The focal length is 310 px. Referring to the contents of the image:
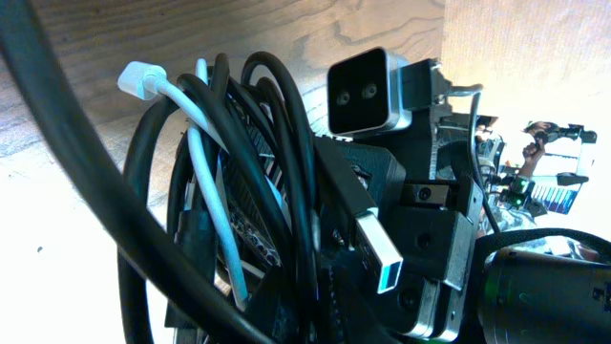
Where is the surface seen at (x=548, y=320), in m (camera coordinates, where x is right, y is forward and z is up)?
(0.104, 0.132, -0.064)

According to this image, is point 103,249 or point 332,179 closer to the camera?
point 332,179

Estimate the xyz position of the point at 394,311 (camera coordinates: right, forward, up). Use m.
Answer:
(0.029, 0.104, -0.047)

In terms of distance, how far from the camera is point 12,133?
0.15 meters

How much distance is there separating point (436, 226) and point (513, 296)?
0.199 ft

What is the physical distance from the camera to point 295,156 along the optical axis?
4.09 inches

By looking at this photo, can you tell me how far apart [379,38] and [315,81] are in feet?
0.51

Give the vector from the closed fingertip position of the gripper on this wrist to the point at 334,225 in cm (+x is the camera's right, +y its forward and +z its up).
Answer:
(1.1, 2.0, 1.4)

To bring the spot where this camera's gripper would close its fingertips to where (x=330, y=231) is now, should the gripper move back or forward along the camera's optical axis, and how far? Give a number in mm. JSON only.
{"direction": "forward", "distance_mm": 21}

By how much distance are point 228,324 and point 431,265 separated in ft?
0.27

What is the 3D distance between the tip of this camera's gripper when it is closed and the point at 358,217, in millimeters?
26

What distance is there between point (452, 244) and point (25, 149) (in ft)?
0.67

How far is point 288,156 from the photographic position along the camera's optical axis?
0.10m

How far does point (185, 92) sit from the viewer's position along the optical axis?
0.327 ft

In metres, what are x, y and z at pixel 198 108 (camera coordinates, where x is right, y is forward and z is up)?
(-0.034, 0.096, 0.020)

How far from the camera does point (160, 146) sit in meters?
0.21

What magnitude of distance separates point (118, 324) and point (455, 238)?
23.1 cm

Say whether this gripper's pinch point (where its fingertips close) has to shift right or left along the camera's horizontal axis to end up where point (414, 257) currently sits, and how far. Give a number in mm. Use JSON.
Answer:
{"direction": "right", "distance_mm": 42}

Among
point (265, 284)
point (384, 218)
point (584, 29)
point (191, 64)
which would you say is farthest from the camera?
point (584, 29)

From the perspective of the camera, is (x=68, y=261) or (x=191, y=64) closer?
(x=68, y=261)

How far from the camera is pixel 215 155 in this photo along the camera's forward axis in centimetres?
9.5

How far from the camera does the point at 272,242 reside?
95 millimetres

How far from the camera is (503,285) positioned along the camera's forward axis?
0.14m

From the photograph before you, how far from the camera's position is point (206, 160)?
93 mm

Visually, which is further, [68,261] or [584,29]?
[584,29]

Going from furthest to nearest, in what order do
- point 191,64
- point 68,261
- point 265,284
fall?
point 191,64
point 68,261
point 265,284

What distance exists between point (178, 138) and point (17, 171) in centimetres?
9.0
